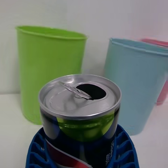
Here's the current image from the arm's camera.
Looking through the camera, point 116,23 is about 480 millimeters away.
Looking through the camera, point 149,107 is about 335 millimeters away.
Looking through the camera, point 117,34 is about 499 millimeters away.
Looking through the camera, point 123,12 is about 470 millimeters away.
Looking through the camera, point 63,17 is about 412 millimeters away.
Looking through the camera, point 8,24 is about 370 millimeters away.
